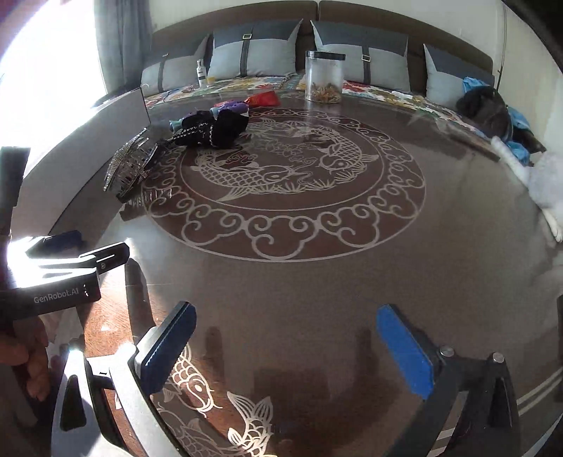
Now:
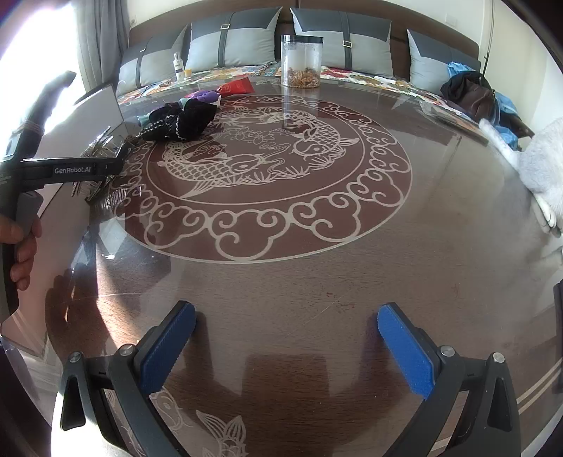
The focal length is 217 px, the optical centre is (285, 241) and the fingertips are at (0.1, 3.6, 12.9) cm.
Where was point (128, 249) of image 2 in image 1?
[164, 245]
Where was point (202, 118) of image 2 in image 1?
[235, 129]
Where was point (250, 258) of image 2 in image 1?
[284, 257]
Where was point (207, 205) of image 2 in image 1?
[242, 209]
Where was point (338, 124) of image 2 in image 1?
[359, 140]
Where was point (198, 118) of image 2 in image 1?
[231, 128]
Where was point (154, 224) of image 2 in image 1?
[191, 223]
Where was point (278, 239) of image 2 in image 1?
[308, 242]
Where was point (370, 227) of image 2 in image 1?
[388, 236]
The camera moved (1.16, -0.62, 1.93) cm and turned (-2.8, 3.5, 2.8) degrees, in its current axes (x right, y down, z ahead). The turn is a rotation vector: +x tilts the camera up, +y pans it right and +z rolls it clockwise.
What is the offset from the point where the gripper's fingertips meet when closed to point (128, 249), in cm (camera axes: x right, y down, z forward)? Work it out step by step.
In image 1: (164, 245)
Lens distortion: too large to triangulate
Depth by eye ~ 13.7 cm
Right of the camera ~ -12.3 cm
Down from the camera ~ 0.7 cm
Offset = (right, down, depth) - fingertips = (-12.3, 0.7, 13.7) - (0.1, 3.6, 12.9) = (-12.4, -2.9, 0.8) cm
Between the fingers? no
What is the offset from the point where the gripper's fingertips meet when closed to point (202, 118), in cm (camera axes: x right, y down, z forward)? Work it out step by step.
In image 1: (235, 129)
Lens distortion: too large to triangulate
Depth by eye ~ 20.5 cm
Right of the camera ~ -9.5 cm
Down from the camera ~ -13.9 cm
Offset = (right, down, depth) - fingertips = (-9.5, -13.9, 20.5) - (0.1, 3.6, 12.9) = (-9.6, -17.5, 7.6) cm
Between the fingers? no
